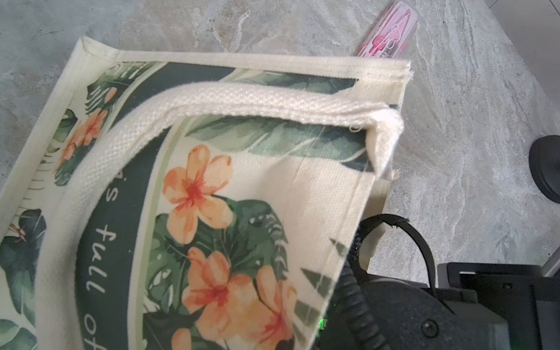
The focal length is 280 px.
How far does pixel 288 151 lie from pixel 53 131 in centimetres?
28.9

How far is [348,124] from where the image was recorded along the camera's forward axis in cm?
10.9

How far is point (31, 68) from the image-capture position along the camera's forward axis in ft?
1.090

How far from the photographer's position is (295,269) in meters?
0.100

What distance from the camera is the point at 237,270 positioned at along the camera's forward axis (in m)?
0.111

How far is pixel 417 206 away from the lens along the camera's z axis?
0.385 meters

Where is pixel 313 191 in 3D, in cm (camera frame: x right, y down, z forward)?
(1.4, 0.6, 10.7)

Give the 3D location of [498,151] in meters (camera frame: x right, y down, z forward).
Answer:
(0.366, -0.036, 0.439)

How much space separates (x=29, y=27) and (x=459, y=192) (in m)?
0.591

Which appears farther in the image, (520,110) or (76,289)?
(520,110)

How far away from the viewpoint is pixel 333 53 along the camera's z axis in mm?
418

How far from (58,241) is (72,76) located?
24.0 centimetres

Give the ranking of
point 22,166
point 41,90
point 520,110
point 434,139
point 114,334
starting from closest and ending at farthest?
point 114,334
point 22,166
point 41,90
point 434,139
point 520,110

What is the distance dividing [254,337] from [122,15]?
0.406m

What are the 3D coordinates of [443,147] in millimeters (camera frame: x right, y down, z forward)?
(257, -40, 419)

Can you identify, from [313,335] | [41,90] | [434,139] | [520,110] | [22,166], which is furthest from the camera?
[520,110]

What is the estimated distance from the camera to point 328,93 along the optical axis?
0.127 meters

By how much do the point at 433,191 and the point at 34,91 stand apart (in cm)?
51.4

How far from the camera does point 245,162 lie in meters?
0.124

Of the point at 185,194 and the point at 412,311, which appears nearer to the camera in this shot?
the point at 412,311

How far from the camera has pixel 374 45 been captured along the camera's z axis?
436 millimetres

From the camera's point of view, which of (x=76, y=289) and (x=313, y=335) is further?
(x=76, y=289)

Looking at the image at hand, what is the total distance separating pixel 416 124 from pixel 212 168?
0.384 metres
